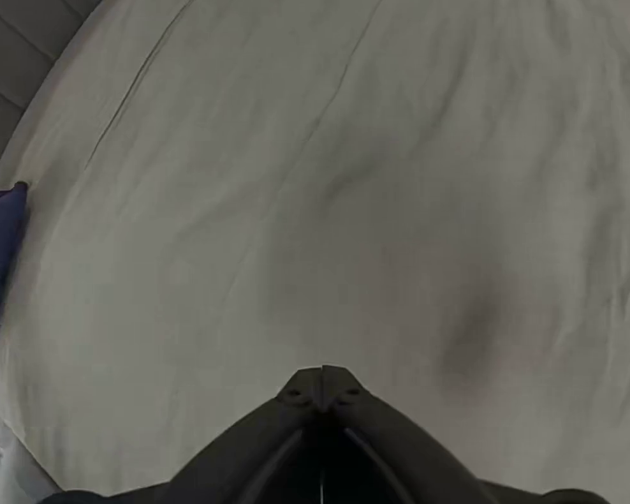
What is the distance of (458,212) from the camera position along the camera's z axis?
0.158 m

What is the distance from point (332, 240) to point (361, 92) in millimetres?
95

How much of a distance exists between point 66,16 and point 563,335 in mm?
1096

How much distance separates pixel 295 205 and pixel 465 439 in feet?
0.467

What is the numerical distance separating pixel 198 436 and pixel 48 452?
0.186 metres

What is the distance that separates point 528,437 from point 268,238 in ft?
0.522

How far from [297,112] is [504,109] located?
0.126 metres

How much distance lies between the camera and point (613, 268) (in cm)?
12.0

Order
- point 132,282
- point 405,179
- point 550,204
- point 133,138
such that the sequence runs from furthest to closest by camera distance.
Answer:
point 133,138
point 132,282
point 405,179
point 550,204

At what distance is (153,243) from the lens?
0.235 metres

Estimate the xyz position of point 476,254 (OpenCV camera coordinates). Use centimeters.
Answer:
(7.1, 0.2, 14.9)

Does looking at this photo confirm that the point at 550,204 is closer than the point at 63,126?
Yes

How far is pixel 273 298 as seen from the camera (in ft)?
0.602

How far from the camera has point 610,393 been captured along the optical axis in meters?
0.107

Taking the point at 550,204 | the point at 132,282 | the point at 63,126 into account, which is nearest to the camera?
the point at 550,204

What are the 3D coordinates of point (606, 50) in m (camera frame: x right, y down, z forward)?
(0.173, -0.115, 0.144)

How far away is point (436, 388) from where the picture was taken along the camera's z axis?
139 mm

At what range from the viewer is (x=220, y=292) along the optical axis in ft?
0.652

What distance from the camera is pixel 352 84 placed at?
0.209m

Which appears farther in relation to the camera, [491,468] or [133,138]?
[133,138]

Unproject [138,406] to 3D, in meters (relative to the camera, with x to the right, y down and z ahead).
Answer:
(-0.110, 0.098, 0.199)

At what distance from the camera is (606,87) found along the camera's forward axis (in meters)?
0.140
